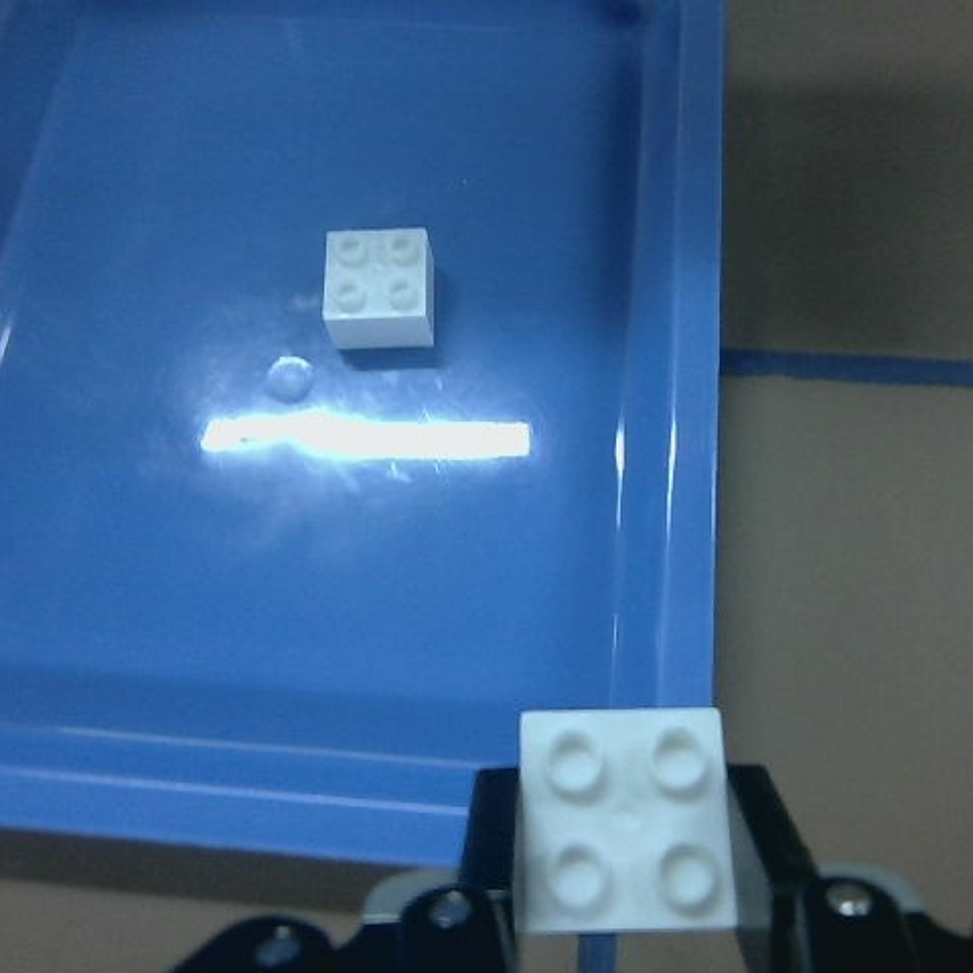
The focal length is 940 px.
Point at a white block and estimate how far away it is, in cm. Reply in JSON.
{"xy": [625, 846], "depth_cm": 14.0}
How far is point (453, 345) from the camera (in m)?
0.305
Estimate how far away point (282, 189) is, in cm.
32.9
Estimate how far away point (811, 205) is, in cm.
32.4
